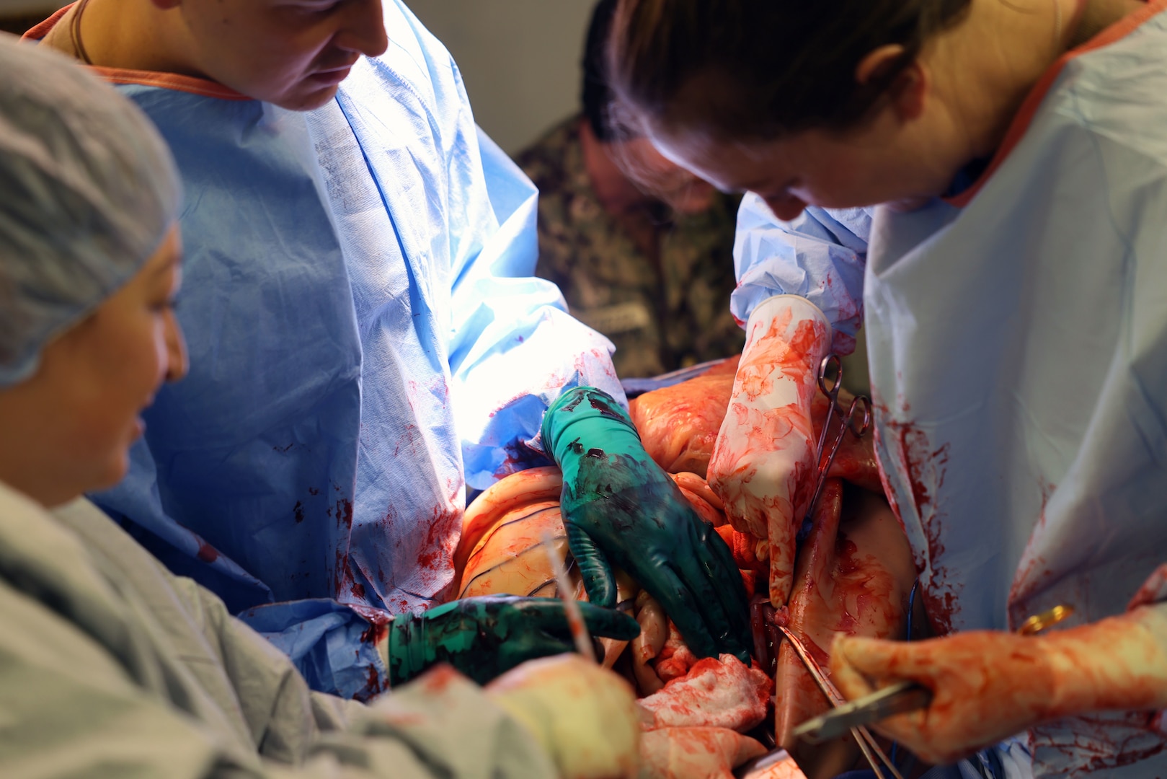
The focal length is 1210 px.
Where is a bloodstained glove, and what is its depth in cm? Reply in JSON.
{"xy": [773, 432], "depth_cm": 90.9}
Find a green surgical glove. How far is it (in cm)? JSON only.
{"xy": [641, 524], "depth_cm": 89.4}
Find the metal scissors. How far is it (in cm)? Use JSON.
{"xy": [900, 694], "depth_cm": 66.8}
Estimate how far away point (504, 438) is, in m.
1.064
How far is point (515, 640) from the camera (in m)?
0.790
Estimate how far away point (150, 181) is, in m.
0.572
